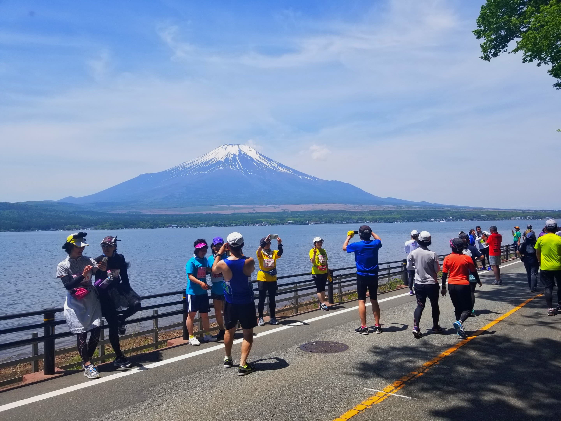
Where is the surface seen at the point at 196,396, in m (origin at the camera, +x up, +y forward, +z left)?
(-2.38, 5.37, 1.08)

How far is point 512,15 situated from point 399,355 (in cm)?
1455

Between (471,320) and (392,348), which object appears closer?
(392,348)

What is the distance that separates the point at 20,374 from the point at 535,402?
10.6 metres

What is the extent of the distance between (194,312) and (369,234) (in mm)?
3747

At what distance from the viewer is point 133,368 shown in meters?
6.65

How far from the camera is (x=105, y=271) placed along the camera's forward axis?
6.38 meters

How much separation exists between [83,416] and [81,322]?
63.2 inches

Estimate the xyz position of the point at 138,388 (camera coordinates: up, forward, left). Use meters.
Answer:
(-2.43, 5.70, 1.94)

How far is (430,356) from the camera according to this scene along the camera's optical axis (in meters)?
6.84

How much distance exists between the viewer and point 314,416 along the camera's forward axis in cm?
471

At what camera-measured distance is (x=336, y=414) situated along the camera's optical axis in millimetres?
4754

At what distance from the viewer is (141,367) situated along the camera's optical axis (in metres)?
6.67

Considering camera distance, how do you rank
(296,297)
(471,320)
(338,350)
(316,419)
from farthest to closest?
(296,297)
(471,320)
(338,350)
(316,419)

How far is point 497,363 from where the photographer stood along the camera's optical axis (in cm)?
641

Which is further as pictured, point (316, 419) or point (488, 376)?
point (488, 376)

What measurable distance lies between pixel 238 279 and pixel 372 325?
14.1 ft

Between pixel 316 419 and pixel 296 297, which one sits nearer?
pixel 316 419

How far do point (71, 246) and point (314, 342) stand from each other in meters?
4.54

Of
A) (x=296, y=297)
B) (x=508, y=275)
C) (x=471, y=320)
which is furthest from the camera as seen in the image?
(x=508, y=275)

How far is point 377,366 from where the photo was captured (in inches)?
253

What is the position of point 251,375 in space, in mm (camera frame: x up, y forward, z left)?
(-2411, 6141, 418)

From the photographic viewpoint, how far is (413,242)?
13.3m
